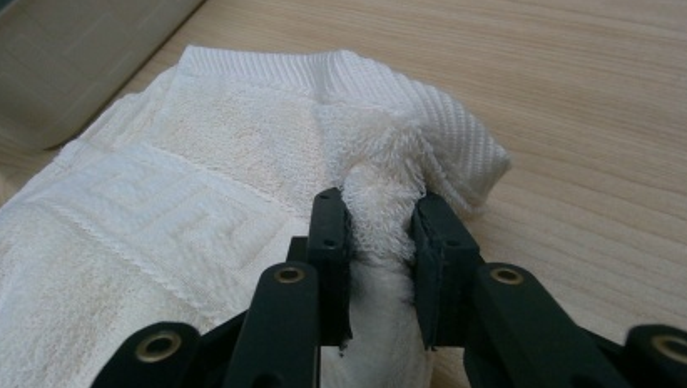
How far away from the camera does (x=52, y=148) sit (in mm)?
242

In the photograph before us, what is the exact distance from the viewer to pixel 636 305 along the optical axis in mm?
115

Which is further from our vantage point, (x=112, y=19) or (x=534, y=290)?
(x=112, y=19)

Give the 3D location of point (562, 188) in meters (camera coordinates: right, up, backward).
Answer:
(0.084, 0.002, -0.139)

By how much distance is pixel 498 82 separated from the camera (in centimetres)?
17.1

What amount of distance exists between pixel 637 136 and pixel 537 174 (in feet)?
0.13

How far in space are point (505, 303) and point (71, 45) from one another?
26.9 cm

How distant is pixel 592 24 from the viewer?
0.17 meters

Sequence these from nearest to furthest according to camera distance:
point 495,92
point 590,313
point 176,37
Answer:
point 590,313, point 495,92, point 176,37

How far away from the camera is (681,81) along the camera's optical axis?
0.15 metres

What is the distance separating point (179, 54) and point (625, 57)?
262 mm

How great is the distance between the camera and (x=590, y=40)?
0.17 m

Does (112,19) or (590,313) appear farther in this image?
(112,19)

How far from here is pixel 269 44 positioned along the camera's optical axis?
0.23 m

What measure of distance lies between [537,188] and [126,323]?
0.14 metres

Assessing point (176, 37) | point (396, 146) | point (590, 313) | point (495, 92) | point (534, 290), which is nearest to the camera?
point (534, 290)

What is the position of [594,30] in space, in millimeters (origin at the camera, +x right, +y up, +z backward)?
(119, 77, -170)

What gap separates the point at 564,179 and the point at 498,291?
9.8 cm

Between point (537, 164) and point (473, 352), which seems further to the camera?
point (537, 164)

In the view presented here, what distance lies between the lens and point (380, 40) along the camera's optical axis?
207 mm

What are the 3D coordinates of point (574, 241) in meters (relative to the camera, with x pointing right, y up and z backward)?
(0.082, -0.017, -0.129)

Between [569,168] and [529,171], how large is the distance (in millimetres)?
15

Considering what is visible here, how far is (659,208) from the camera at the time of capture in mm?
127
